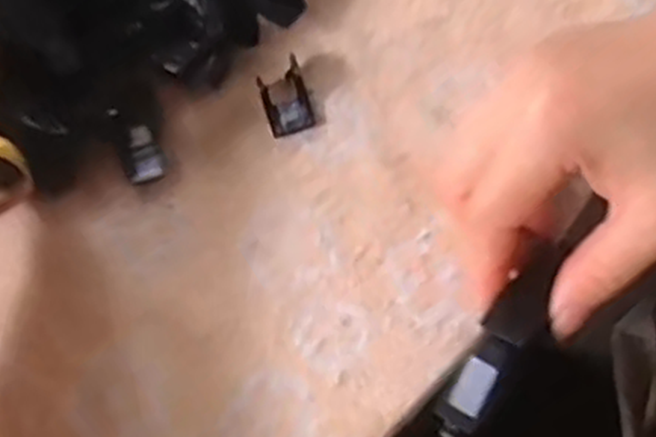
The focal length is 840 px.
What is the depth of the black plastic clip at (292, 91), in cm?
33.1
